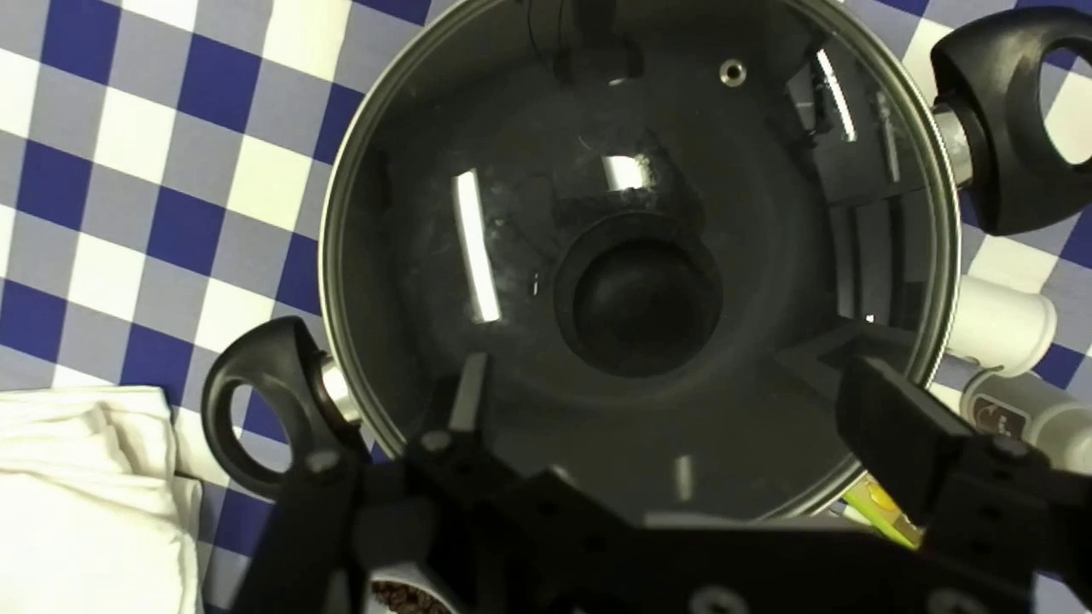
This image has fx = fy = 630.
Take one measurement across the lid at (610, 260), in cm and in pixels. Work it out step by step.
Actual size ≈ 24.3 cm
Edges: (324, 260), (956, 260)
Apparent size = 956 - 324 = 632 px
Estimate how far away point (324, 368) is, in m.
0.280
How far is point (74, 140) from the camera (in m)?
0.360
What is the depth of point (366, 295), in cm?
27.0
